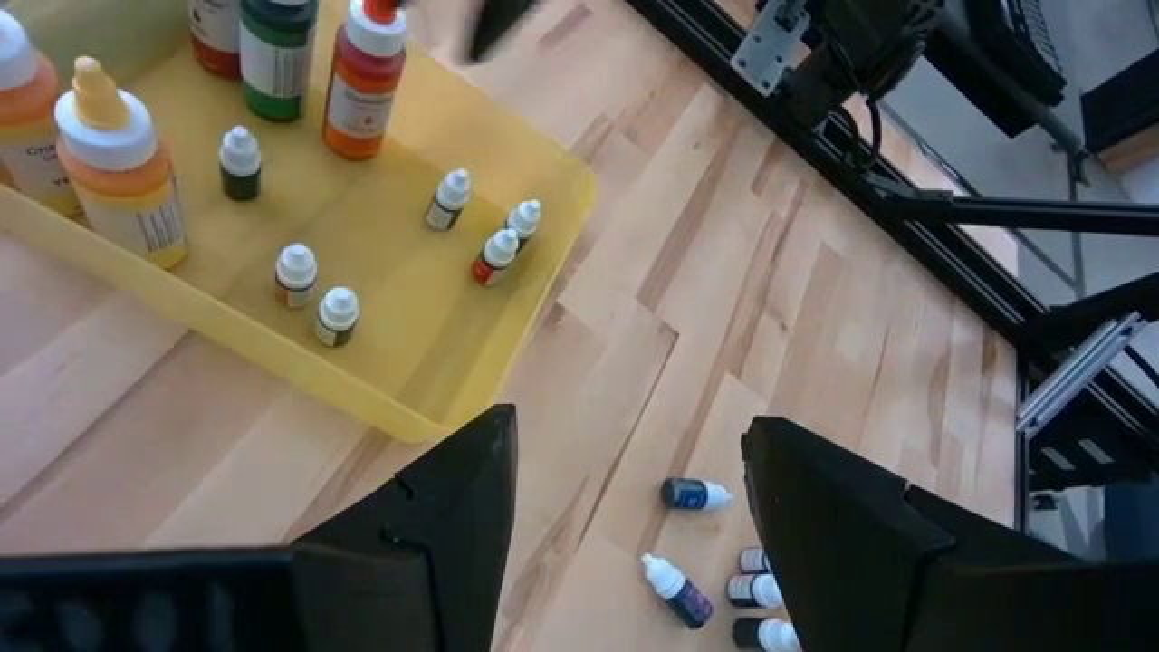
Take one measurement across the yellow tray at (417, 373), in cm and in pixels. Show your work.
True size ~ 23.8 cm
Edge pixels: (149, 106), (536, 312)
Size in the image = sqrt((536 - 149)**2 + (312 - 106)**2) = 438 px
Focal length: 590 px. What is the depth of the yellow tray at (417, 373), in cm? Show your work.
Distance = focal length * true size / size in the image = 590 * 23.8 / 438 = 32.1 cm
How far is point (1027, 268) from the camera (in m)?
0.70
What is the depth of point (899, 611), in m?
0.06
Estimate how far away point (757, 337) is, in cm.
46.0
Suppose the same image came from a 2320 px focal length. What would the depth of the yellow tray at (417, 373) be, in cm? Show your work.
Distance = focal length * true size / size in the image = 2320 * 23.8 / 438 = 126.1 cm
